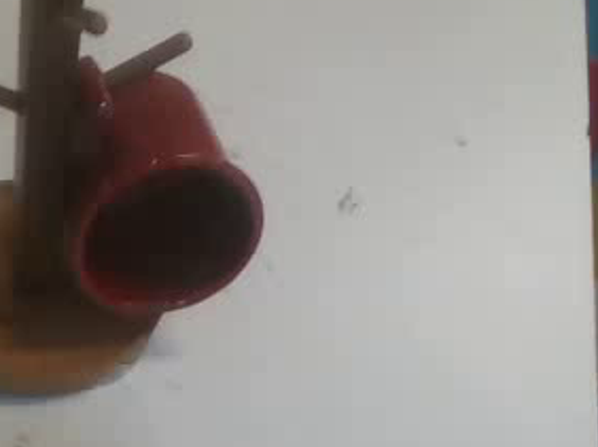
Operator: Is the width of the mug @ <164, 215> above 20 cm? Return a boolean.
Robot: false
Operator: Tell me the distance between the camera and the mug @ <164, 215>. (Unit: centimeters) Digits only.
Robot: 68.1
